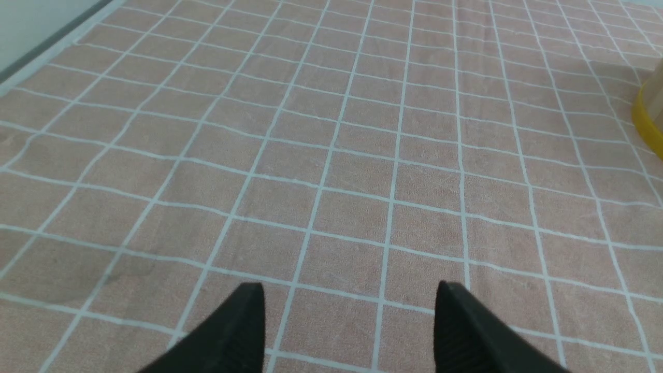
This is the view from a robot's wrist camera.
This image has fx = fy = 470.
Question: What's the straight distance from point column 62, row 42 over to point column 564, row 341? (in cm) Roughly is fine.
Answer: approx. 41 centimetres

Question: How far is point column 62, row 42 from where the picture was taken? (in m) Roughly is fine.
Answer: approx. 0.37 metres

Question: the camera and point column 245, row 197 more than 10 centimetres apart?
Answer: yes

